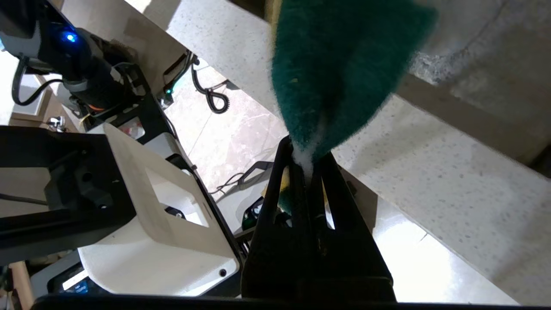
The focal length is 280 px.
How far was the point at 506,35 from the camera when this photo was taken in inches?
16.65

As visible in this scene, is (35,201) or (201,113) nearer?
(35,201)

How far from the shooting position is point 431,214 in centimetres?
28.3

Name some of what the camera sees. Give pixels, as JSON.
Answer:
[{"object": "sponge", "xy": [339, 72]}]

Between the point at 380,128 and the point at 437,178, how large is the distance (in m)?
0.079

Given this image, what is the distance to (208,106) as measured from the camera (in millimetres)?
1732

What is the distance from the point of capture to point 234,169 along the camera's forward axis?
5.207ft

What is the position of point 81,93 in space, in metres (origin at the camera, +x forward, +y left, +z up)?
(0.528, 0.375, 0.121)

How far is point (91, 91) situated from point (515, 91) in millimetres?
729

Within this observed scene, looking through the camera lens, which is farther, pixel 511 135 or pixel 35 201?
pixel 511 135

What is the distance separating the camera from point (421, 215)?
288mm

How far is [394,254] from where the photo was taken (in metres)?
1.157

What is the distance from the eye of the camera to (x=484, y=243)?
258mm

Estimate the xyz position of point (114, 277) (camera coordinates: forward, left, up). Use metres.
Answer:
(0.252, 0.149, -0.111)

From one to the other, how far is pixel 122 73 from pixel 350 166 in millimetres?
549

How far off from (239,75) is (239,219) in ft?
2.917

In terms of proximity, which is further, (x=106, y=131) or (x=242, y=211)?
(x=242, y=211)

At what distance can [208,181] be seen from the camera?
1.684 meters
